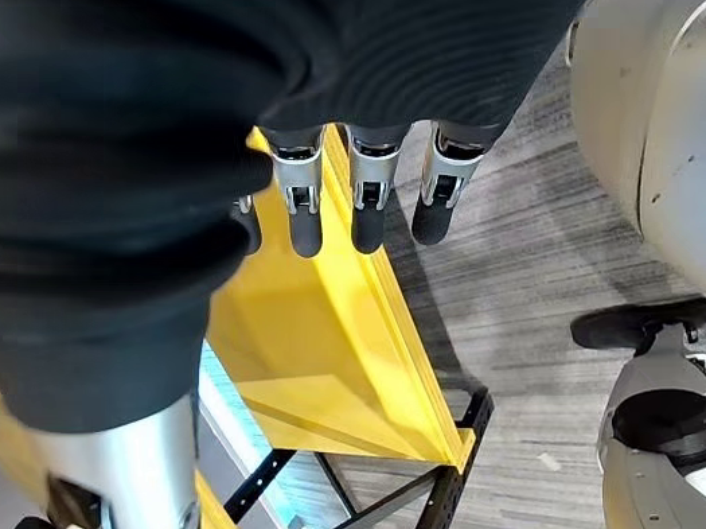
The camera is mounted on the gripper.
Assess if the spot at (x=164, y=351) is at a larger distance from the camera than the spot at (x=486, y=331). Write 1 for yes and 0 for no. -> 0
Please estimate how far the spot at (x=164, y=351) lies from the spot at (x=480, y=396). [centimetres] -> 77.8 cm.
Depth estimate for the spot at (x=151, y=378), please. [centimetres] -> 6.0 cm.
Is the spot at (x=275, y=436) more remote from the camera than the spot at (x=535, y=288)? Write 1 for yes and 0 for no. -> 1
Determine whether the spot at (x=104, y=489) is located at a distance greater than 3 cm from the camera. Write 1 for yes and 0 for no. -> 1
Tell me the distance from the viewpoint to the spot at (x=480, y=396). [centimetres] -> 75.7 cm.
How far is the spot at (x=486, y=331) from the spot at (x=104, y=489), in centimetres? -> 71.6 cm.
